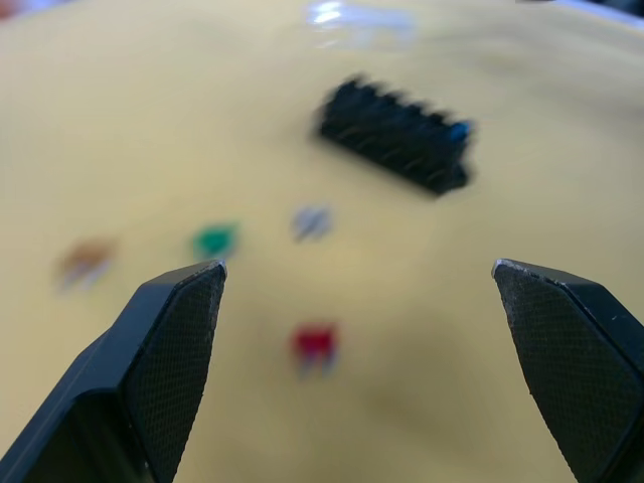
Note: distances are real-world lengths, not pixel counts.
(1) Work out how far point (47, 296) is from point (611, 416).
Solution: 19.6 cm
(2) Point (390, 139) or point (231, 242): which one is nearer the camera?
Solution: point (231, 242)
(3) Looking at this photo, is point (434, 186) or point (611, 416) farther from where the picture was taken?
Solution: point (434, 186)
(4) what depth is point (177, 317) at
Solution: 7.1 cm
(5) What's the camera depth reading for point (616, 321)?
Solution: 6.5 cm
(6) What's the depth to point (47, 296)?
Solution: 16.8 cm
